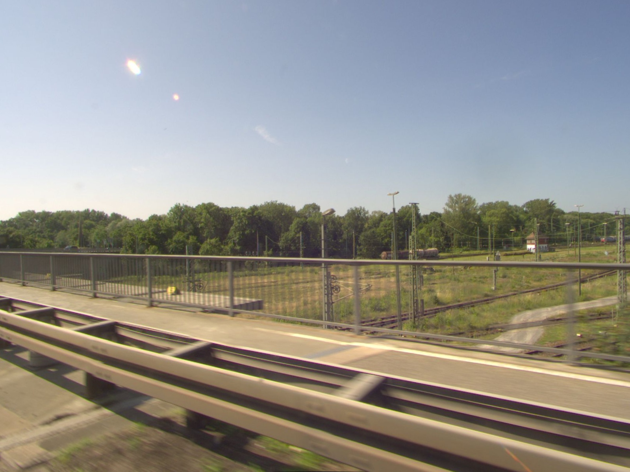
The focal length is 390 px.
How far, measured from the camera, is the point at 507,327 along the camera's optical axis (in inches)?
1519

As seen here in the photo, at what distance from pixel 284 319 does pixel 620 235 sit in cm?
3599

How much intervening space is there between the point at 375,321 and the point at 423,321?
243 inches

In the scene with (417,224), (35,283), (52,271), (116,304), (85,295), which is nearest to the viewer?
(116,304)

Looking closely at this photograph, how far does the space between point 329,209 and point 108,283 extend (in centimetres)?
1022

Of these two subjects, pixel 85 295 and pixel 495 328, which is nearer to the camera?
pixel 85 295

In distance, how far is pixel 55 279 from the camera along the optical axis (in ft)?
34.5

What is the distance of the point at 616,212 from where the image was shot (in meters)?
39.5

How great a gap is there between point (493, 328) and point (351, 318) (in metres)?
15.1

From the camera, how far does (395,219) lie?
97.4ft

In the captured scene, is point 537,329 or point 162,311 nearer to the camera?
point 162,311

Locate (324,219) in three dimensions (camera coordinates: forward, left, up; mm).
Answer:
(17703, -440, 722)

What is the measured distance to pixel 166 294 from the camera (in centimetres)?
917

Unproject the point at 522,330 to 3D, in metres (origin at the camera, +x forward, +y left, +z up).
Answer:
(37.33, -20.21, -8.87)

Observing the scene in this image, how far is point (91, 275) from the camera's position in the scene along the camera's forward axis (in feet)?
30.4

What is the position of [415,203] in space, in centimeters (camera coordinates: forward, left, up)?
(6040, -1565, 493)

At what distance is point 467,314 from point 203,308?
4172cm

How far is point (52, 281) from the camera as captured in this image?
10.6 metres

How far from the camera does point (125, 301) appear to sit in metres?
8.22

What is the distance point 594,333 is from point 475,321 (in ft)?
34.2

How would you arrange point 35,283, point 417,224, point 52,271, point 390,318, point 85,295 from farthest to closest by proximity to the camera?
point 417,224
point 390,318
point 35,283
point 52,271
point 85,295

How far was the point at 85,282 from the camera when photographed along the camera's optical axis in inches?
369

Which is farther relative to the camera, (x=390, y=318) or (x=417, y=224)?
(x=417, y=224)
